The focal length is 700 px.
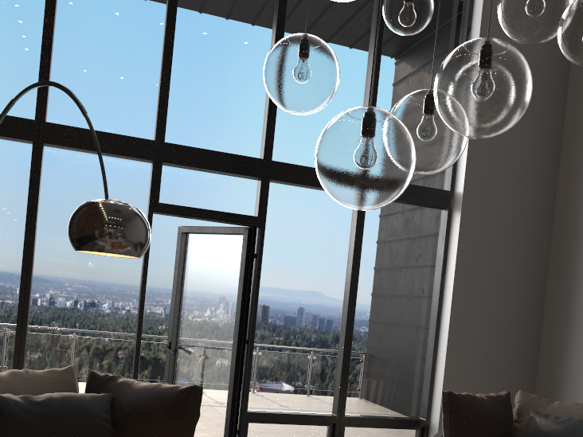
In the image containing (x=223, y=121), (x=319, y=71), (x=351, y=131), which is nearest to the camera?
(x=351, y=131)

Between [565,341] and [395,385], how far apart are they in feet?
4.99

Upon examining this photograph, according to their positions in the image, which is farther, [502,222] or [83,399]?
[502,222]

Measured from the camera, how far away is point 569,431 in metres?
4.48

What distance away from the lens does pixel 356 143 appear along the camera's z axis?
1568mm

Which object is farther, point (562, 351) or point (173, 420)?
point (562, 351)

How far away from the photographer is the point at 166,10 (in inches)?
224

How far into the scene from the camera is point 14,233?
5274 millimetres

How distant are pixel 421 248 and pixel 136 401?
3311 mm

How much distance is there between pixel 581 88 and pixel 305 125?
8.14ft

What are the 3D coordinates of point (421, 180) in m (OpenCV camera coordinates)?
(1.16, -0.33, 6.28)

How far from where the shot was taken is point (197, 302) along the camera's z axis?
605 centimetres

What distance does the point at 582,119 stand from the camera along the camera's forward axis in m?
6.20

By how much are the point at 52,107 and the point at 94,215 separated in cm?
302

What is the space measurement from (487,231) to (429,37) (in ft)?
5.84

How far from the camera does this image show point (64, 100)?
5474 millimetres

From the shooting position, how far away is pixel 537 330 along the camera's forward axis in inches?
244

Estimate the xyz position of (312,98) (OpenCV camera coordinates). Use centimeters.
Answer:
(7, -36, 219)

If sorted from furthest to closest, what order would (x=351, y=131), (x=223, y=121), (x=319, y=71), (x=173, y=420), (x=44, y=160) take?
(x=223, y=121) → (x=44, y=160) → (x=173, y=420) → (x=319, y=71) → (x=351, y=131)

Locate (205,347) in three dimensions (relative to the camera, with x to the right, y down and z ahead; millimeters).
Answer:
(-735, 1100, 5909)

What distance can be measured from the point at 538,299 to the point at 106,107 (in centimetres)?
403

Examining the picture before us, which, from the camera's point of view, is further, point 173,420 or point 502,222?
point 502,222

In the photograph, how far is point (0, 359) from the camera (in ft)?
16.9
